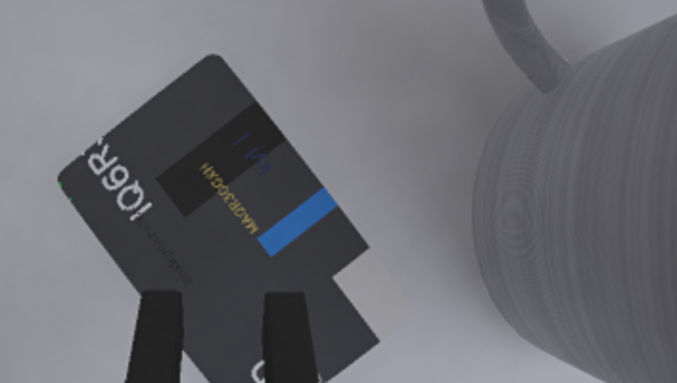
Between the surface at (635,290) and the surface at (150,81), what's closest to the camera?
the surface at (635,290)
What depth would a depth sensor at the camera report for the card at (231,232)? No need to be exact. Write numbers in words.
fourteen centimetres
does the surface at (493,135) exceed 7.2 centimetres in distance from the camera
yes
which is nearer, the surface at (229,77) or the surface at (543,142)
the surface at (543,142)
